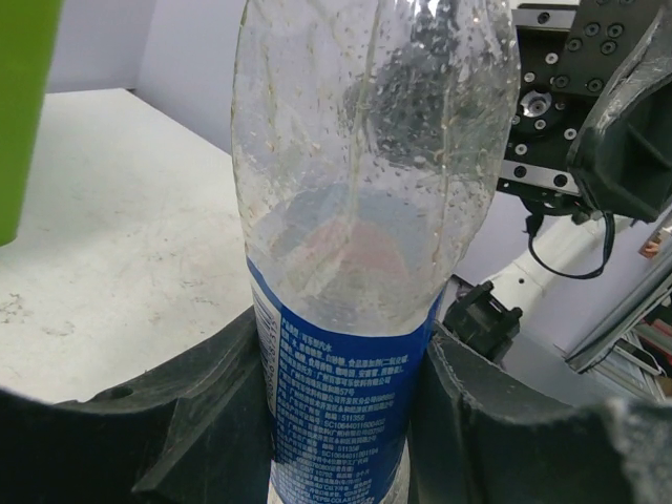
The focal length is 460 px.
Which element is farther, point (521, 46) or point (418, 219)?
point (521, 46)

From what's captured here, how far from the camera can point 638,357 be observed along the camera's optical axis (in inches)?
37.71

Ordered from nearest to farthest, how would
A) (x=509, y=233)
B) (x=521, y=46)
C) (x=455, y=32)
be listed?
(x=455, y=32), (x=521, y=46), (x=509, y=233)

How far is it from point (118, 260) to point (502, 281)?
456 millimetres

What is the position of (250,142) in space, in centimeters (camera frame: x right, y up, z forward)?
(-1.7, 2.2, 9.1)

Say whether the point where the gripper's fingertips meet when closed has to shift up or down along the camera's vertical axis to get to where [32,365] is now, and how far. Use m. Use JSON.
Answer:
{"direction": "down", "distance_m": 0.079}

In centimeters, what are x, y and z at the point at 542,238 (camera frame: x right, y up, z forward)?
(24.8, 1.6, 53.3)

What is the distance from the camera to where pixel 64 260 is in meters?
0.51

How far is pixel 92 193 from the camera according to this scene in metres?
0.62

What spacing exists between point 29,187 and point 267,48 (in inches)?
24.09

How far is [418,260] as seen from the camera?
0.286 ft

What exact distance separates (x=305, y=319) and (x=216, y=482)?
3.3 centimetres

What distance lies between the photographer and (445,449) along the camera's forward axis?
0.07 metres

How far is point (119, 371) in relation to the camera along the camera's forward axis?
43.0 centimetres

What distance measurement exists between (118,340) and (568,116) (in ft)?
1.42

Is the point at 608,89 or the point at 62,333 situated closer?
the point at 608,89

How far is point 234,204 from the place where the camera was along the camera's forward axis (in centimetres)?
75.2

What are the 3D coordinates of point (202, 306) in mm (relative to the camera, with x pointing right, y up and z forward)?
(-157, -64, 542)

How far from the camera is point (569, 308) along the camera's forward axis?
0.83 metres

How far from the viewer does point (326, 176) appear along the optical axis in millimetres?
83

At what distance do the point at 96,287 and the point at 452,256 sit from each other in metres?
0.49

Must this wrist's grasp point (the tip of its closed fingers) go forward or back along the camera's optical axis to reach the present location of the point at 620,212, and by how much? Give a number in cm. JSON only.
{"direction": "forward", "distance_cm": 2.8}

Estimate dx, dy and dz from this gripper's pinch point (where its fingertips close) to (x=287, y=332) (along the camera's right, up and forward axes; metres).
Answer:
(-0.012, 0.002, -0.052)

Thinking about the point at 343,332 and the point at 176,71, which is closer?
the point at 343,332

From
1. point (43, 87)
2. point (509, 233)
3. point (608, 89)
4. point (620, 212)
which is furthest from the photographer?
point (509, 233)

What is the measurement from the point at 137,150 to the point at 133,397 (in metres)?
0.76

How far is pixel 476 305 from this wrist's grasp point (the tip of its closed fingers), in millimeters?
421
